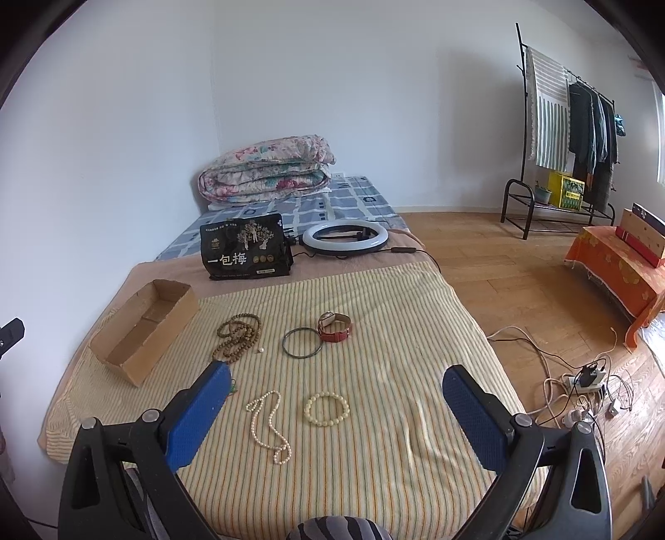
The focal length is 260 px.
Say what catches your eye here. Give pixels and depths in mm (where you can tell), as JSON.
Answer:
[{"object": "pearl necklace", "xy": [268, 426]}, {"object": "red watch", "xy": [335, 327], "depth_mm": 468}, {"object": "power strip", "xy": [590, 389]}, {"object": "ring light", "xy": [345, 238]}, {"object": "black snack bag", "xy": [245, 249], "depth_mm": 612}, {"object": "dark bangle", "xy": [302, 343]}]

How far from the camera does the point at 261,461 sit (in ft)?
0.875

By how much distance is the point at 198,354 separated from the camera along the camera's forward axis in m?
0.423

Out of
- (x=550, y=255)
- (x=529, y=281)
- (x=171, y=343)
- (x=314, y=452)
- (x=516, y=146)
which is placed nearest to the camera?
(x=314, y=452)

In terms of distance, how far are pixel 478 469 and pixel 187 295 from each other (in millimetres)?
607

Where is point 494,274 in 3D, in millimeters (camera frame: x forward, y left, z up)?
(1144, -831, 75)

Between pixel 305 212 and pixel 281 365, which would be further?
pixel 305 212

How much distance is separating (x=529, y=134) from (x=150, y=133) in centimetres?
225.2

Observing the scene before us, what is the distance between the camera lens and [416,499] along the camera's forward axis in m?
0.210

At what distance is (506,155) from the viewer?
1.560 meters

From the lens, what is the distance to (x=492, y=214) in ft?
6.038

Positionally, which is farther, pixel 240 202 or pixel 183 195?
pixel 240 202

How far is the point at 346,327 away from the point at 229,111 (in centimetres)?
174.9

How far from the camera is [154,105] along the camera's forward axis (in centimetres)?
70.9

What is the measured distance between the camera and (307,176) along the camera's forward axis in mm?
1266

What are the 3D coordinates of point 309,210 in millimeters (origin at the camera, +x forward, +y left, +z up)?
(1096, 111, 347)

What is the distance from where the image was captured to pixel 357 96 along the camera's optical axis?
1363 millimetres

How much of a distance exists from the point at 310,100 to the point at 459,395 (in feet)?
6.030
